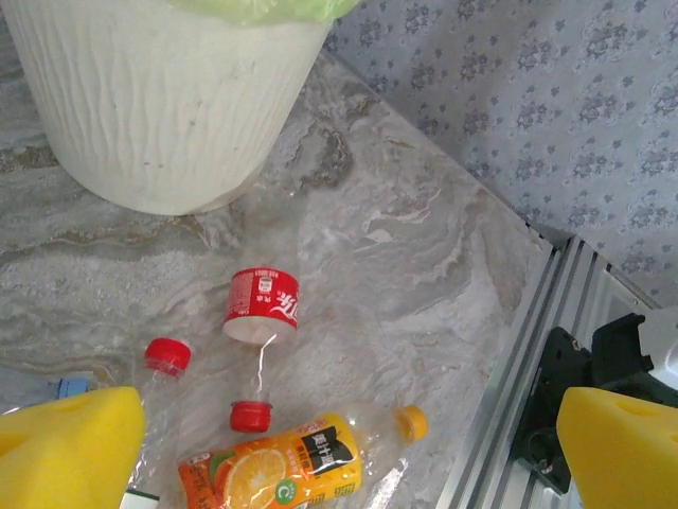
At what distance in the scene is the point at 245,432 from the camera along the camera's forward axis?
31.0 centimetres

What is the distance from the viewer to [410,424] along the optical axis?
0.357 m

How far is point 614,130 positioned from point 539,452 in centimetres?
44.6

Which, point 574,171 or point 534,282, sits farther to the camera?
point 574,171

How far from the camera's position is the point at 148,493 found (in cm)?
25.6

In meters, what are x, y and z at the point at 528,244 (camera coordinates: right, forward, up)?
(0.279, 0.628, 0.016)

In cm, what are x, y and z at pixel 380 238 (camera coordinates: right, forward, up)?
(4.5, 51.1, 2.1)

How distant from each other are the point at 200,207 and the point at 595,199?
0.587 meters

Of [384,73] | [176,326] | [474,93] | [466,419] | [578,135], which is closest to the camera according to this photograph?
[176,326]

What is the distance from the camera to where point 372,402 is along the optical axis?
401 mm

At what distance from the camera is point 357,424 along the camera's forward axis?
13.88 inches

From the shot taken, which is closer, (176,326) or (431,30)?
(176,326)

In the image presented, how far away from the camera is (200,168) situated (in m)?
0.353

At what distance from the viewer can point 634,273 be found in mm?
677

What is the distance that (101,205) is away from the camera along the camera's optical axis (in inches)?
15.27

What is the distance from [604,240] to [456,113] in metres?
0.319

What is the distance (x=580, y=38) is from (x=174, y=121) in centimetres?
53.2

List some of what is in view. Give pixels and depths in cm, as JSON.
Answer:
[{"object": "orange-label bottle", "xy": [287, 467], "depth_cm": 28.7}, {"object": "red label", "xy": [262, 303], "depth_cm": 33.8}]
